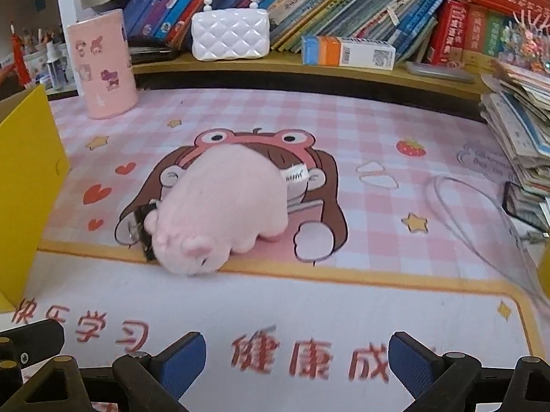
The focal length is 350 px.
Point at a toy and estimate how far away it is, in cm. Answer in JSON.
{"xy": [228, 198], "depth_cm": 22.1}
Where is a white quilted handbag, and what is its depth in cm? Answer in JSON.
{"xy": [223, 33], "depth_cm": 45.6}
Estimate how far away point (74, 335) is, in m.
0.21
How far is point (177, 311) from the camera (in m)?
0.23
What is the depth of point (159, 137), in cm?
39.7
